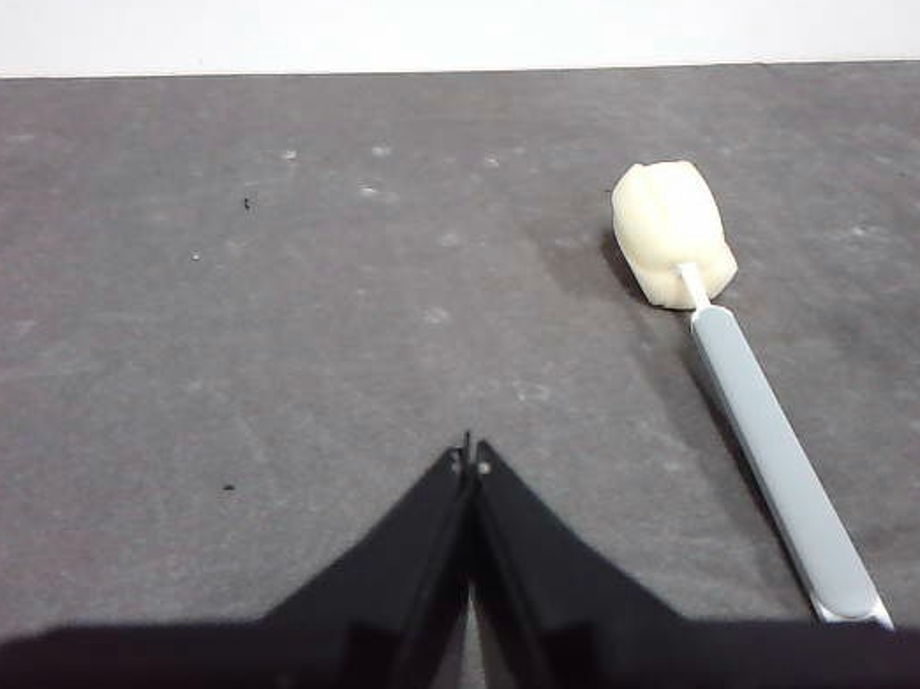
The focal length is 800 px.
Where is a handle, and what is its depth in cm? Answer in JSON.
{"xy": [841, 591], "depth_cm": 25.0}
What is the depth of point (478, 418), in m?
0.33
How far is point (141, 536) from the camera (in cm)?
27.1
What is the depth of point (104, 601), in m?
0.25
